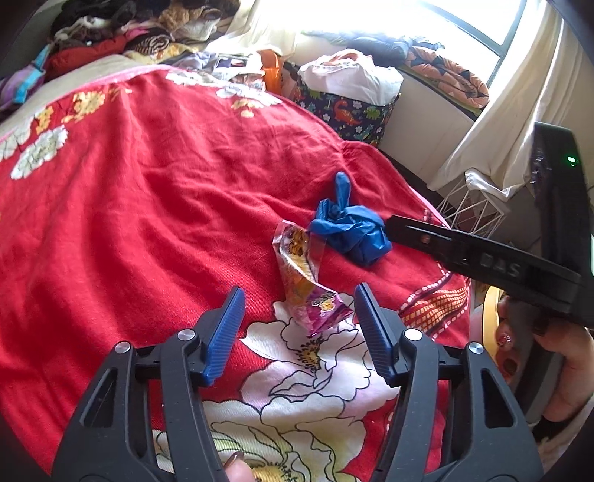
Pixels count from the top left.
1. Compared with the spot at x=189, y=363, is the red flowered blanket at x=149, y=193 closer to the camera?
nope
2. Where along the depth axis is the spot at x=133, y=209, counting from the camera (millimeters)?
129 mm
3. Is the spot at x=104, y=233 farther from the camera than the glove at x=353, y=230, or is it the other way around?
the glove at x=353, y=230
4. How far is the red flowered blanket at x=149, y=193 away from the spot at x=260, y=318 (millimeters)?
128 mm
5. Which is nearest the camera out of the spot at x=260, y=318 and the spot at x=366, y=70?
the spot at x=260, y=318
